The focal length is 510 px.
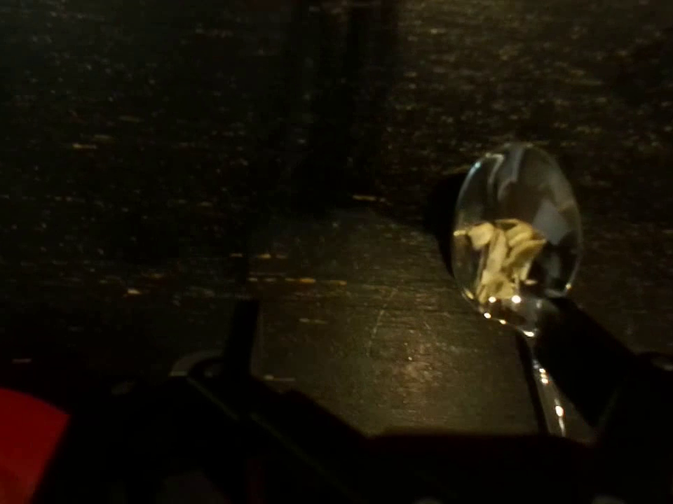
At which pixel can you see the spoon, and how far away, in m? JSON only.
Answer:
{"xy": [520, 204], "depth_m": 0.169}

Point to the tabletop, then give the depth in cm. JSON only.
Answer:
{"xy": [98, 174], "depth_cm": 17.1}

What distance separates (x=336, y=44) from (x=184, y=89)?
0.169 feet

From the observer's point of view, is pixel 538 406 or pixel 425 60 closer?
pixel 425 60

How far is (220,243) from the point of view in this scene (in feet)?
0.588

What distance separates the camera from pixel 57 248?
6.97 inches

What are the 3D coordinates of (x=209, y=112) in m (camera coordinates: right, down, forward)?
(-0.042, -0.046, 0.168)

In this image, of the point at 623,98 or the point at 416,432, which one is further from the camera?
the point at 416,432

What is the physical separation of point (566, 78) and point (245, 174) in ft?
0.358

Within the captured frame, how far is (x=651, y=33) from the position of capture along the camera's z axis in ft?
0.555

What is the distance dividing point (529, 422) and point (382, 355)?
0.065 m

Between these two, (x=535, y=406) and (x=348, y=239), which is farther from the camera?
(x=535, y=406)

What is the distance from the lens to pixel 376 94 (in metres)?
0.169

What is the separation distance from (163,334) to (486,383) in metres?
0.123

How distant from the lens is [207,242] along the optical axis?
0.587 feet

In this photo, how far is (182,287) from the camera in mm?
183

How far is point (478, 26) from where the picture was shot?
16.5 cm

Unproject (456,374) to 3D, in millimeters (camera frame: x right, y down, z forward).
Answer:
(45, 47, 197)

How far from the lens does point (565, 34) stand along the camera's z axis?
0.168 meters
